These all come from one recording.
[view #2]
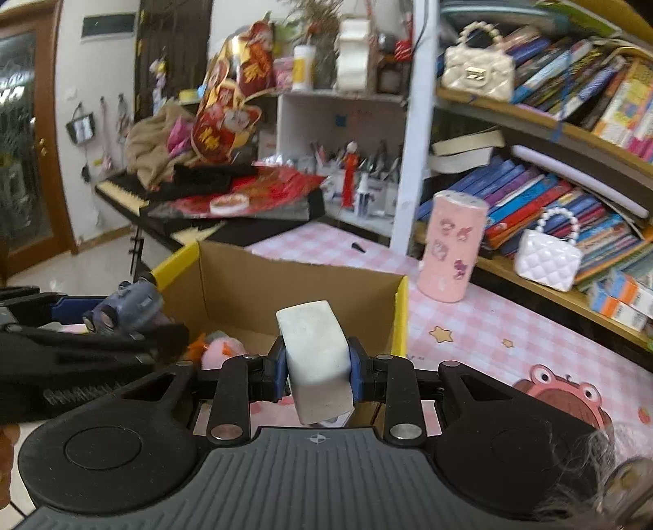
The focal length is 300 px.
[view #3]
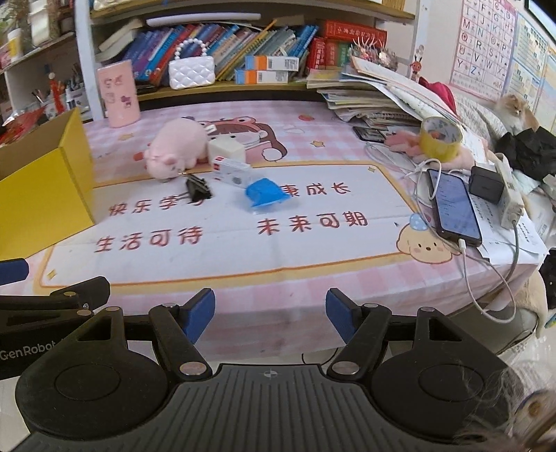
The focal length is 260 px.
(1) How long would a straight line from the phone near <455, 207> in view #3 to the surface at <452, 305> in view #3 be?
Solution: 5.7 in
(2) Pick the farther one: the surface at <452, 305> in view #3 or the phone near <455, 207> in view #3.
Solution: the phone near <455, 207> in view #3
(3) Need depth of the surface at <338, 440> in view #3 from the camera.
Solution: 1.4 in
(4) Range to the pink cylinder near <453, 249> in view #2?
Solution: 16.3 in
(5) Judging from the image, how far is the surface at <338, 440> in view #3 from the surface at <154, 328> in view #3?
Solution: 2.6 in
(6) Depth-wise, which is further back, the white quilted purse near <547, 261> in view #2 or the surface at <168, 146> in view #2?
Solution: the surface at <168, 146> in view #2
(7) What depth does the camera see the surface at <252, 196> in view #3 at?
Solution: 12.4 in
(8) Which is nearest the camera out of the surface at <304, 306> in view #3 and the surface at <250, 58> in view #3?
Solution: the surface at <304, 306> in view #3
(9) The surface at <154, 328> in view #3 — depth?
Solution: 3.0 in
